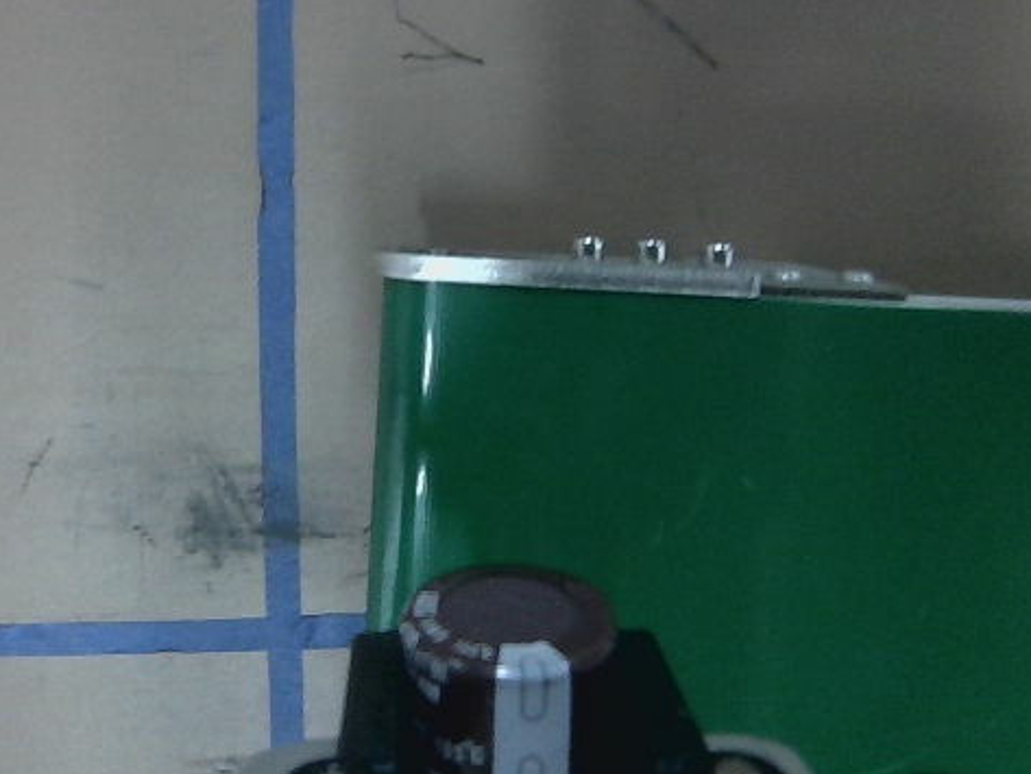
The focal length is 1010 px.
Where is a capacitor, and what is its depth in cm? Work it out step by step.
Location: (511, 644)
Edges: (413, 709), (596, 709)
Span in the image = 596 − 413 = 183 px
True span ≈ 2.4 cm
Depth = focal length × true span ÷ span in the image = 1010 × 2.4 ÷ 183 = 13.2 cm
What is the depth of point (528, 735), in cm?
13.1
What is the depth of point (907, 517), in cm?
22.3
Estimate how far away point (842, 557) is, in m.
0.223
